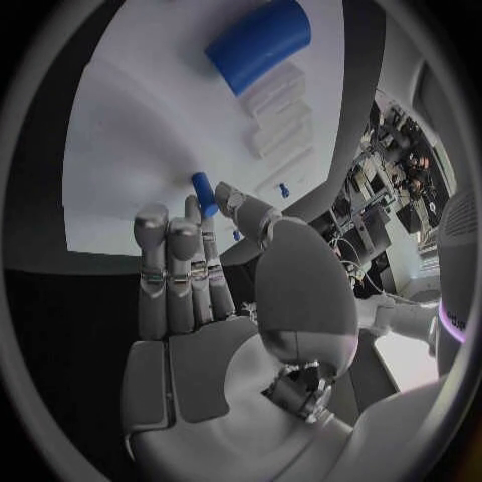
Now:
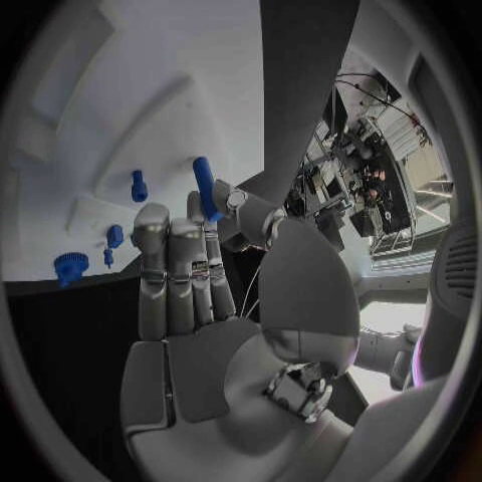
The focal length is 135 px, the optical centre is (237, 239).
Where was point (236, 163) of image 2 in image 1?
[316, 177]
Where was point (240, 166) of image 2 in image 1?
[317, 179]
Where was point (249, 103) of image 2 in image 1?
[328, 151]
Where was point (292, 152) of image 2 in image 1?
[343, 166]
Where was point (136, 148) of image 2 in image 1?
[287, 172]
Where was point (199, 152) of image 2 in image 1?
[304, 174]
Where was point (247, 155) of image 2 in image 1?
[321, 173]
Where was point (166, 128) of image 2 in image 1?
[300, 164]
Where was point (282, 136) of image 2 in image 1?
[338, 159]
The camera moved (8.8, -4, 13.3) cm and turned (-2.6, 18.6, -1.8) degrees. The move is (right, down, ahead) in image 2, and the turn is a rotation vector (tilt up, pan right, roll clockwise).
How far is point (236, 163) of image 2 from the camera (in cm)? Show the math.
Same point in image 1: (316, 177)
Lens distortion: too large to triangulate
Depth by eye ≈ 15.9 cm
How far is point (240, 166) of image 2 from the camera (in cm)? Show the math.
Same point in image 1: (317, 179)
Lens distortion: too large to triangulate
Depth by eye ≈ 16.9 cm
